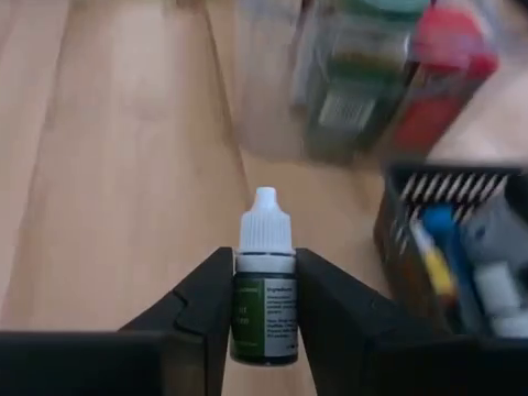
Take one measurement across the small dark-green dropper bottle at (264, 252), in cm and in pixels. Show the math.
Real size ~ 5.1 cm
Opposite edges: (264, 187), (264, 365)
Apparent size = 365 - 187 = 178 px
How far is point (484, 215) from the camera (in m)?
0.179
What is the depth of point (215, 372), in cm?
7.4
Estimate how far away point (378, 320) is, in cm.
6.3
